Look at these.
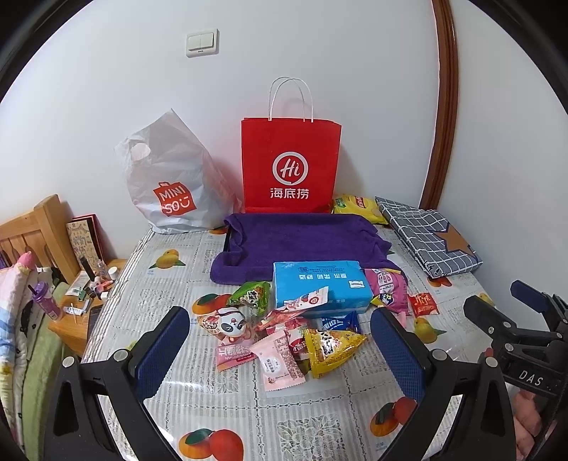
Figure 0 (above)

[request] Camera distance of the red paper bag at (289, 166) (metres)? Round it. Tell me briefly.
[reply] 0.49 m.
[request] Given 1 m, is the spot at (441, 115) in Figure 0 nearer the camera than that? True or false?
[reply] True.
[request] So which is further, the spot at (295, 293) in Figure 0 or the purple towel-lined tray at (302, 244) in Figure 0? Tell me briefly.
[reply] Looks like the purple towel-lined tray at (302, 244) in Figure 0.
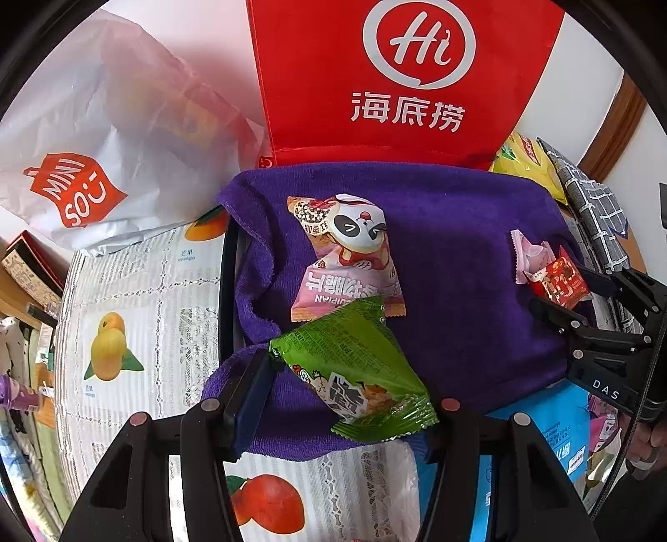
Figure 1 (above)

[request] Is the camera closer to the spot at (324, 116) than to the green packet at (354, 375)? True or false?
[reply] False.
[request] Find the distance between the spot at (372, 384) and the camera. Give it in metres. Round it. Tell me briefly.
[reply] Its depth is about 0.08 m.
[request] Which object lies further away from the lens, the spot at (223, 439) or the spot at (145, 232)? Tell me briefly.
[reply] I think the spot at (145, 232).
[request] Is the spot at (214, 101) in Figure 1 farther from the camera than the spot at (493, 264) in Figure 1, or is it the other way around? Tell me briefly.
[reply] the spot at (493, 264) in Figure 1
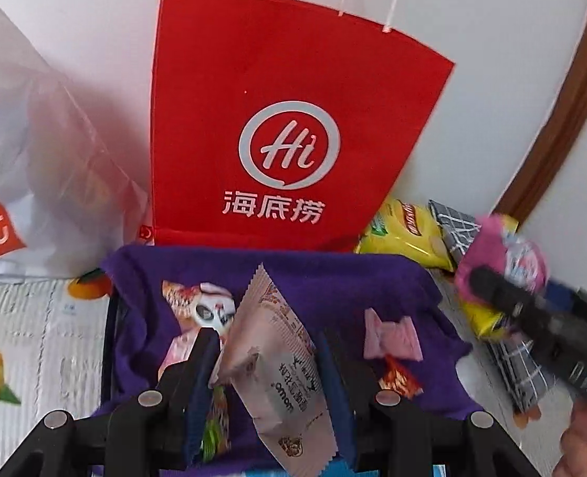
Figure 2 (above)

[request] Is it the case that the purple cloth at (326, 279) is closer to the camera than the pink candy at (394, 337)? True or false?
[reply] False.
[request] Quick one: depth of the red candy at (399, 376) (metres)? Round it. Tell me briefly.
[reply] I'd estimate 0.29 m.
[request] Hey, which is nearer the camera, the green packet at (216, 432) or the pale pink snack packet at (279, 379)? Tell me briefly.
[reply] It's the pale pink snack packet.
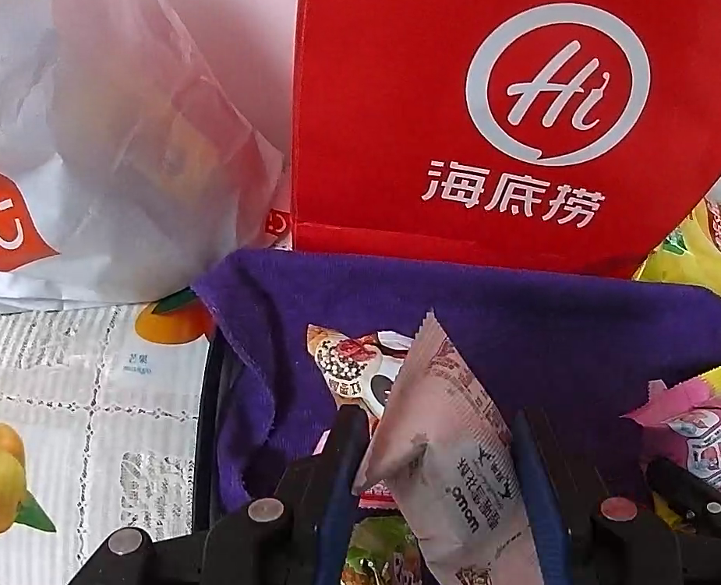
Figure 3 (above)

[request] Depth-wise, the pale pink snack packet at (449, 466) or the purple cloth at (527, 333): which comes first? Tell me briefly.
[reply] The pale pink snack packet, it seems.
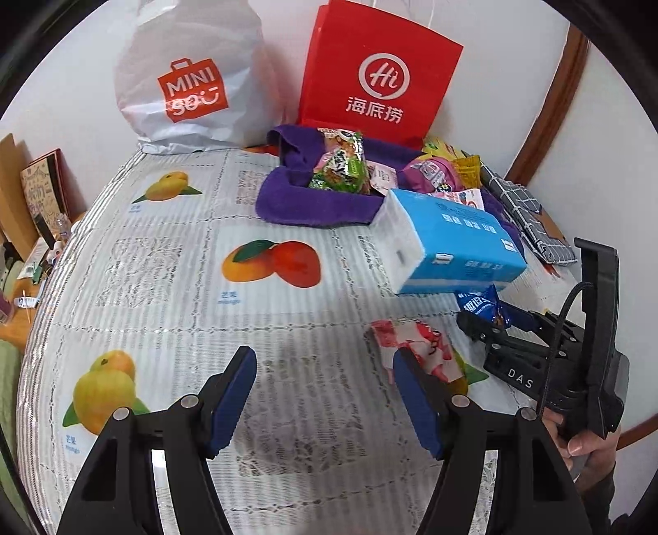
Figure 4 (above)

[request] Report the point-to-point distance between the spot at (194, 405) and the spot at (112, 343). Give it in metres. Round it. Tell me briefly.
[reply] Best guess: 0.12 m.
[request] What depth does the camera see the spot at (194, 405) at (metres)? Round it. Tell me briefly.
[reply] 0.07 m from the camera.
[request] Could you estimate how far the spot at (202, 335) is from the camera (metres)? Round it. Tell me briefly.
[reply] 0.15 m, roughly.
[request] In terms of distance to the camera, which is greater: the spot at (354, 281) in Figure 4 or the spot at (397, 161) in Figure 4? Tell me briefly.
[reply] The more distant is the spot at (397, 161) in Figure 4.
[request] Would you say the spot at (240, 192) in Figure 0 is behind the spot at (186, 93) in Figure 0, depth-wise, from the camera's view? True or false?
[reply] True.
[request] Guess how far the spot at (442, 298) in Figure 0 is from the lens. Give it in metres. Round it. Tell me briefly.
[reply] Around 0.36 m.
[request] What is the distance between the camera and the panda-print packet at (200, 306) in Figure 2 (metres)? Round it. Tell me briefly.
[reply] The depth is 0.23 m.
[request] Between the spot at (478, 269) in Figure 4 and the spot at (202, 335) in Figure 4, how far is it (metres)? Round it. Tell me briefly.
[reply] I get 0.23 m.
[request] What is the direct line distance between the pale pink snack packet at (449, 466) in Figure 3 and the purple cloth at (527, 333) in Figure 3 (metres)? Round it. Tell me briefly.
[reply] Straight line: 0.20 m.
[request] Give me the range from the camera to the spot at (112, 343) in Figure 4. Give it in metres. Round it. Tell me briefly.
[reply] Roughly 0.13 m from the viewpoint.
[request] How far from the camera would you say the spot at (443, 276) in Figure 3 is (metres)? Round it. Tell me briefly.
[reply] The spot at (443, 276) in Figure 3 sits about 0.27 m away.
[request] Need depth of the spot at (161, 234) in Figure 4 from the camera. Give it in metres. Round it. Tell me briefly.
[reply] Its depth is about 0.20 m.
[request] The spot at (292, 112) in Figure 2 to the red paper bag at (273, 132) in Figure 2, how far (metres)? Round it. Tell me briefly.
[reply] It's about 0.02 m.
